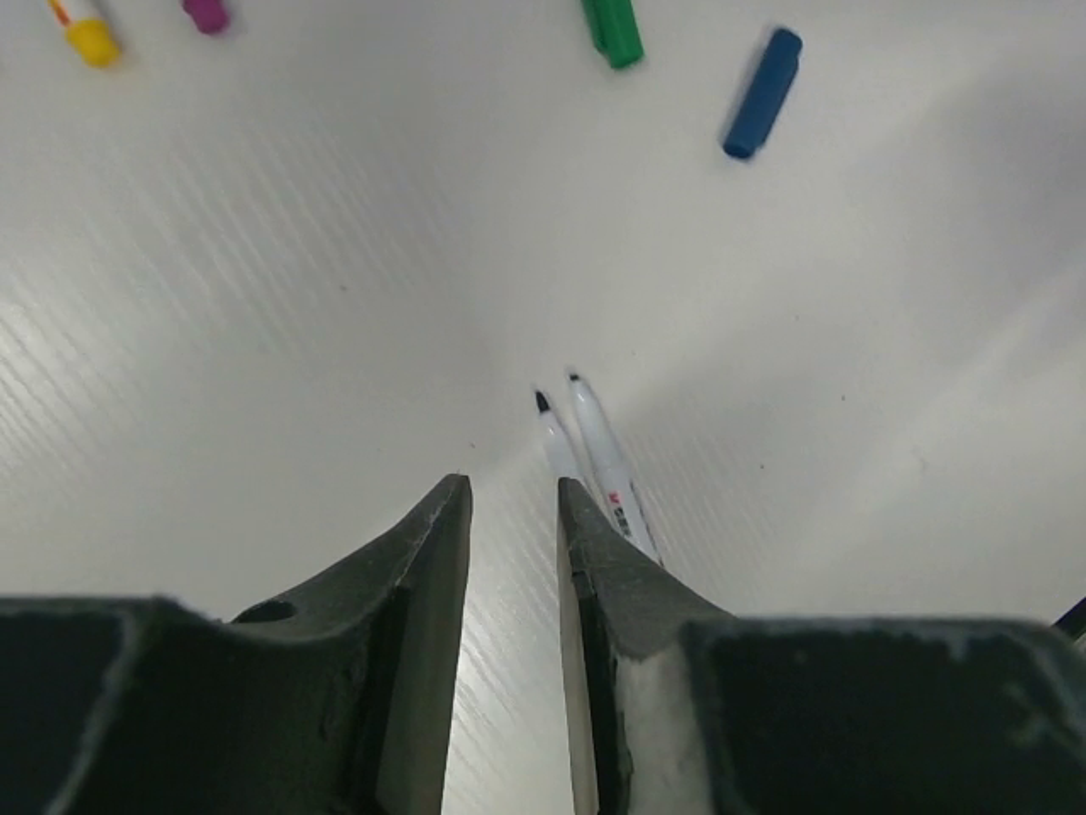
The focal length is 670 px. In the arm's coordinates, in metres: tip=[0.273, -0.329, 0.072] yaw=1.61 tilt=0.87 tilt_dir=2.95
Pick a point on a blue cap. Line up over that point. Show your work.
Blue cap: pixel (778, 67)
Spot straight below the gripper: (498, 467)
Error right in the image ≈ 0.089 m
Error up in the image ≈ 0.129 m
Image right, in the arm's axes = (cos(yaw), sin(yaw)) = (cos(1.61), sin(1.61)) = (-0.039, 0.999)
Image up, in the arm's axes = (-sin(yaw), cos(yaw)) = (-0.999, -0.039)
Move = error right × image right + error up × image up = 0.089 × (-0.039, 0.999) + 0.129 × (-0.999, -0.039) = (-0.132, 0.084) m
Target = tip + move = (0.273, -0.329) + (-0.132, 0.084) = (0.141, -0.245) m
Distance to move = √((-0.132)² + 0.084²) = 0.156 m
Already lined up (within 0.02 m)? 0.156 ≥ 0.02, so no
